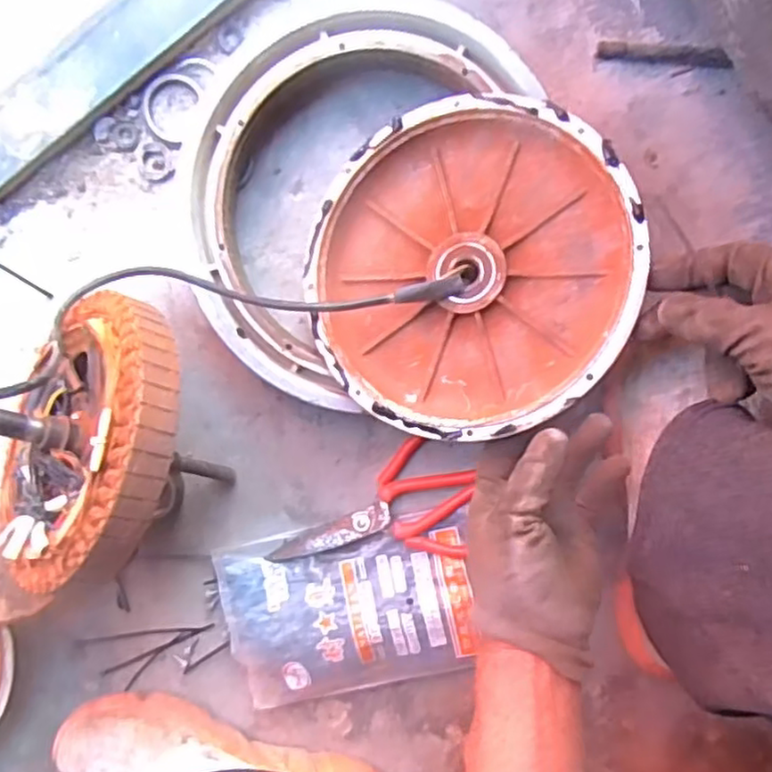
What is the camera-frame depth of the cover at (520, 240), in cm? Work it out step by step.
Opposite edges: (483, 94), (480, 442)
Physical size parallel to the image plane ≈ 23.1 cm
Apparent size = √((483 − 480)² + (442 − 94)²) = 348 px
Focal length ≈ 680 px
Distance = focal length × physical size ÷ apparent size = 680 × 23.1 ÷ 348 = 45.1 cm
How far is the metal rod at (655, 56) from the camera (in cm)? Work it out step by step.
Opposite edges: (595, 50), (732, 60)
Physical size parallel to the image plane ≈ 9.5 cm
Apparent size = √((732 − 595)² + (60 − 50)²) = 137 px
Distance = focal length × physical size ÷ apparent size = 680 × 9.5 ÷ 137 = 47.2 cm
